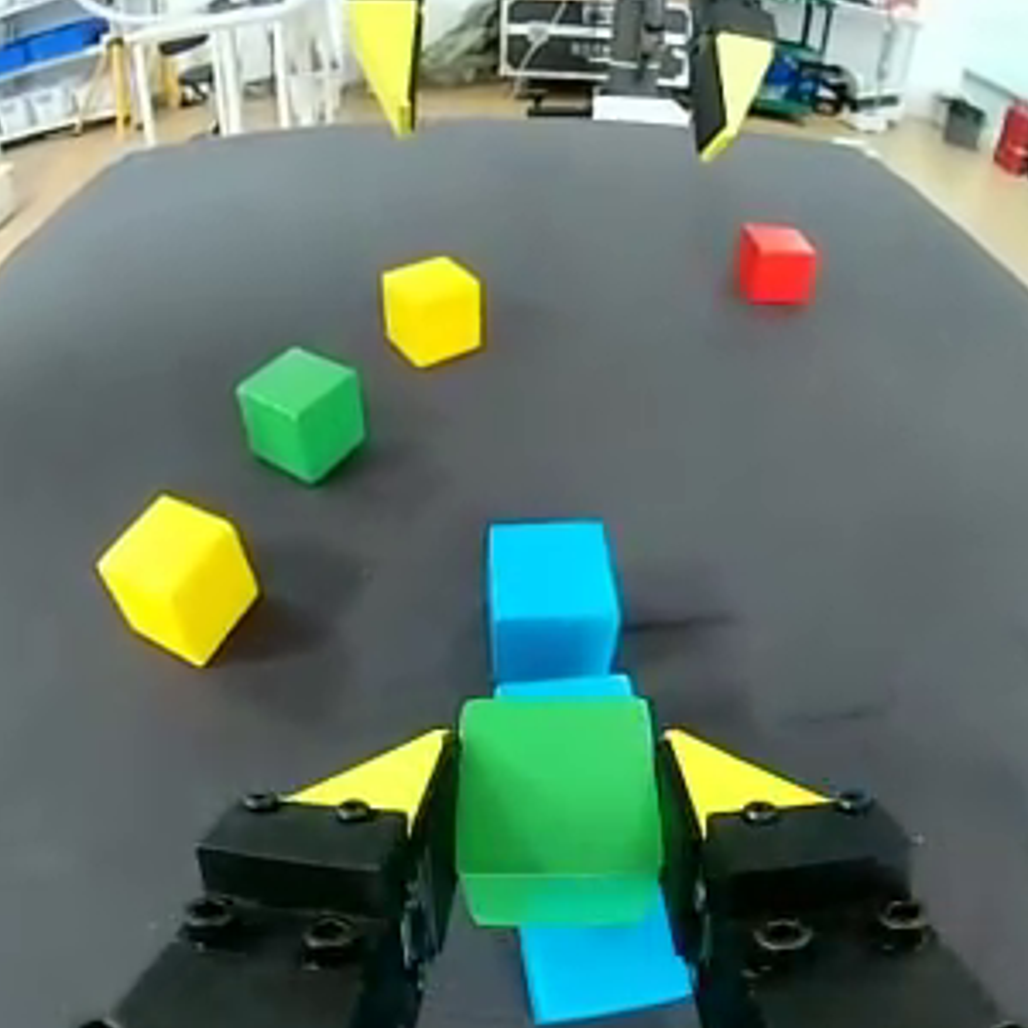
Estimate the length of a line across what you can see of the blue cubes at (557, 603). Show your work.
Real size ~ 3.1 cm
Edges: (487, 609), (617, 599)
Size in pixels = sqrt((617 - 487)**2 + (609 - 599)**2) = 130 px
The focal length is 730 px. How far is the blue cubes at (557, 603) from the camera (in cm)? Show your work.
Depth = focal length * real size / size in pixels = 730 * 3.1 / 130 = 17.4 cm
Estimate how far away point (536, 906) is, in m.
0.096
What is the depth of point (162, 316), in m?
0.305
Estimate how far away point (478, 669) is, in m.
0.187
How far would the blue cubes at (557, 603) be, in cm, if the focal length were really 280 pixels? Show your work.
Depth = focal length * real size / size in pixels = 280 * 3.1 / 130 = 6.7 cm
